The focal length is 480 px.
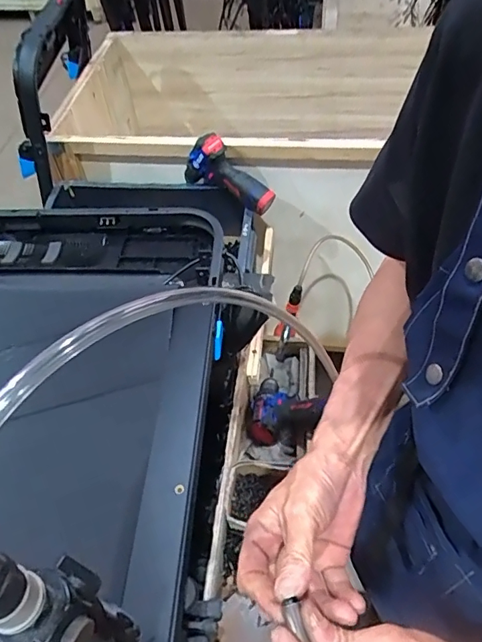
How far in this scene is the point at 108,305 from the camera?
72.8cm

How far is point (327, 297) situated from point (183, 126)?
0.86 metres

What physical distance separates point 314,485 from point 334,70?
151.7 centimetres

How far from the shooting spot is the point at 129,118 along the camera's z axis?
1.67 meters

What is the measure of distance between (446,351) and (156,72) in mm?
1680

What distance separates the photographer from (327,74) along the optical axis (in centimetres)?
155.8

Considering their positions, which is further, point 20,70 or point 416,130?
point 20,70

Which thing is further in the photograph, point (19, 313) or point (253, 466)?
point (253, 466)

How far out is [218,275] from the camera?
718 millimetres

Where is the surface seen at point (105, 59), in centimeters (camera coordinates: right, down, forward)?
(-42.2, -81.5, 150.7)

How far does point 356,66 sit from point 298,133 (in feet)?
0.92

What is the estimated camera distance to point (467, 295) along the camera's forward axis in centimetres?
29.5

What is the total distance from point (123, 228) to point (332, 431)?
1.820ft

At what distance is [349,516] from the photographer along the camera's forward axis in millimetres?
396

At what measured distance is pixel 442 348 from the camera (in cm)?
32.4

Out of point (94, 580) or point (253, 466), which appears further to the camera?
point (253, 466)

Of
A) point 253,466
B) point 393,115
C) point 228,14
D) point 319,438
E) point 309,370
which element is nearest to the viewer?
point 319,438

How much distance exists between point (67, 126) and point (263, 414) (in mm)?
920

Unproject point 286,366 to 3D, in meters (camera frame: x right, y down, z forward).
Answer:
(0.096, 0.096, 1.025)

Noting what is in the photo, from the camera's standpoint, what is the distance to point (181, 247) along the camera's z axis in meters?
0.80

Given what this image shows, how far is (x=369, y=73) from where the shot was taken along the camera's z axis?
163.8 centimetres

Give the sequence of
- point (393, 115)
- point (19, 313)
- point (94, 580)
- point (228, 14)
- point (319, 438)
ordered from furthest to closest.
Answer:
point (393, 115)
point (228, 14)
point (19, 313)
point (319, 438)
point (94, 580)

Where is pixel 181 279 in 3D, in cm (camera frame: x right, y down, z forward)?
(-9.3, -6.4, 75.6)
